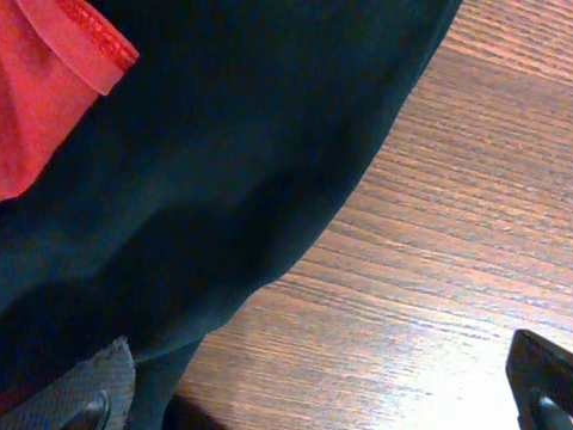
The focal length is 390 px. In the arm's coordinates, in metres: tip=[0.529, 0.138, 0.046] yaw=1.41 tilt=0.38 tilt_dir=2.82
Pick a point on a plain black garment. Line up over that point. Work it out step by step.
Plain black garment: pixel (196, 183)
Where the gripper would land: (311, 293)
Offset right in the image ≈ -0.039 m
Offset up in the image ≈ 0.041 m
Image right, in the arm's axes = (cos(yaw), sin(yaw)) = (cos(1.41), sin(1.41)) = (0.160, 0.987)
Image up, in the arm's axes = (-sin(yaw), cos(yaw)) = (-0.987, 0.160)
Move = offset right × image right + offset up × image up = -0.039 × (0.160, 0.987) + 0.041 × (-0.987, 0.160) = (-0.047, -0.032) m
New position = tip + move = (0.529, 0.138) + (-0.047, -0.032) = (0.482, 0.106) m
Distance to move = √((-0.047)² + (-0.032)²) = 0.057 m
Lined up before moving (within 0.02 m)? 0.057 ≥ 0.02, so no
